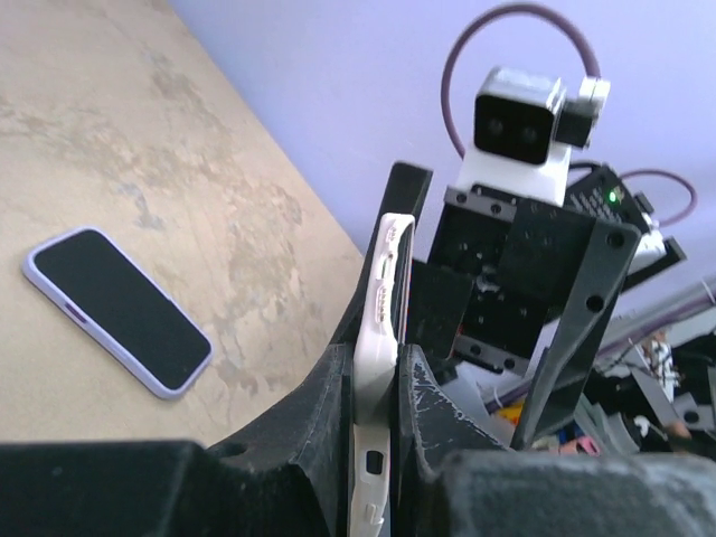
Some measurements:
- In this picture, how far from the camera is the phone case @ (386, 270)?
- Close to 5.7 inches.
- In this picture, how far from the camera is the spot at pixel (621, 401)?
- Close to 54.2 inches.
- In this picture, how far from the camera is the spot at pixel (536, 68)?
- Close to 26.5 inches.
